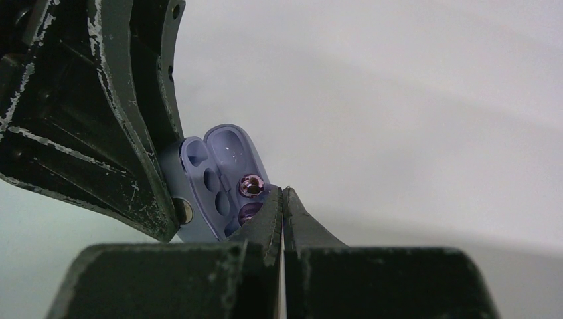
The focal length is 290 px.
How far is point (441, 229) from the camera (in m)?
0.506
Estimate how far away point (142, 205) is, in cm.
13.6
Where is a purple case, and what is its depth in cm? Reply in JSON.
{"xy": [206, 164], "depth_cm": 14.5}
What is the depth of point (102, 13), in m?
0.100
